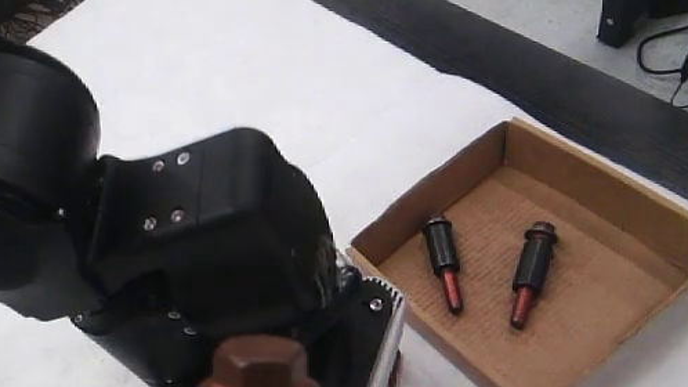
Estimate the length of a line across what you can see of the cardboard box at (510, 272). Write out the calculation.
Physical size ≈ 15.9 cm
Endpoints: (430, 343), (622, 174)
Apparent size = √((622 − 430)² + (343 − 174)²) = 256 px
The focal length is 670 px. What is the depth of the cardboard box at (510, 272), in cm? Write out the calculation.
Distance = focal length × physical size ÷ apparent size = 670 × 15.9 ÷ 256 = 41.6 cm
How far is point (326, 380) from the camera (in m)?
0.270
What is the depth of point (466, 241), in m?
0.476
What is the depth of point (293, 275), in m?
0.239
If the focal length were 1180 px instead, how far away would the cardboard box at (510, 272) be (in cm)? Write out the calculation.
Distance = focal length × physical size ÷ apparent size = 1180 × 15.9 ÷ 256 = 73.3 cm
